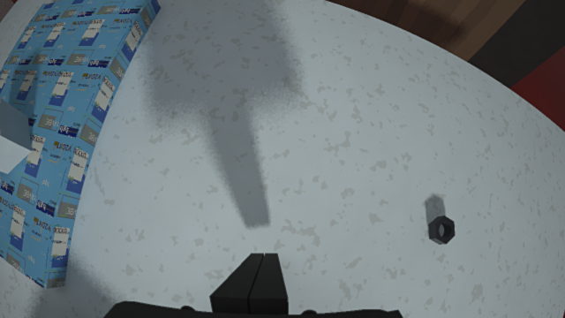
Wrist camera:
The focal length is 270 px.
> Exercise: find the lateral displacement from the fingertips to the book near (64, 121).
14 cm to the left, approximately.
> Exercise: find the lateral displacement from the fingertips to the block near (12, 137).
16 cm to the left, approximately.
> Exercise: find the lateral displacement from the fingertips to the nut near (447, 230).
12 cm to the right, approximately.
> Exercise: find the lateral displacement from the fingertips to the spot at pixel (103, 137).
11 cm to the left, approximately.
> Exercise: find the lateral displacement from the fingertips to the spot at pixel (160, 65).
8 cm to the left, approximately.
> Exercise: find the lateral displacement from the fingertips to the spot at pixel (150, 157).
7 cm to the left, approximately.
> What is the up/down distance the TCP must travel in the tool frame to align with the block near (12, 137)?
That's 7 cm up, gripper frame.
